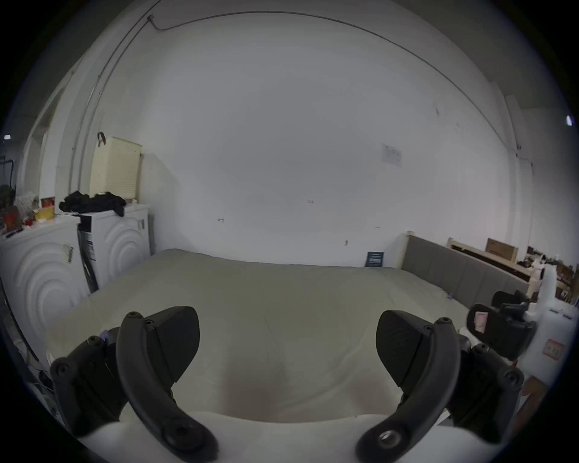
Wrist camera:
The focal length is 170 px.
depth of the point at (277, 226): 1233mm
farther from camera (the point at (251, 153) vs the point at (299, 324)): the point at (251, 153)
deeper object, the point at (372, 151) vs the point at (234, 365): the point at (372, 151)
camera range to the point at (257, 238): 1236mm
depth at the point at (233, 198): 1169mm
direct distance the point at (251, 153)–the point at (257, 238): 619mm
